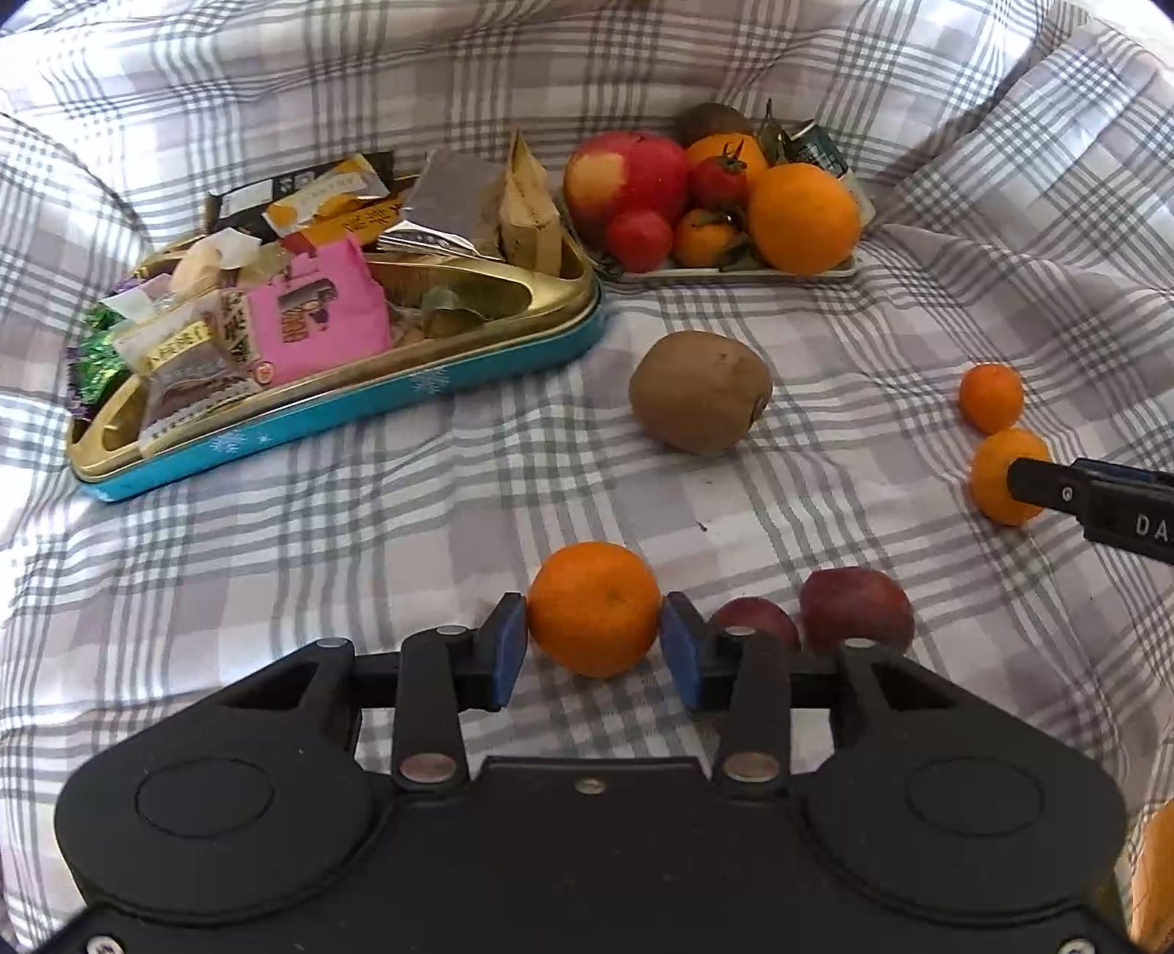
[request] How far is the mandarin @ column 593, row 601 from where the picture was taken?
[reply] 141 mm.
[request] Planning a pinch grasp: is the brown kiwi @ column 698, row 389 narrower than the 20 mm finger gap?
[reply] No.
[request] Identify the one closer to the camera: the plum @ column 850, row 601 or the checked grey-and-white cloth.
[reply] The plum.
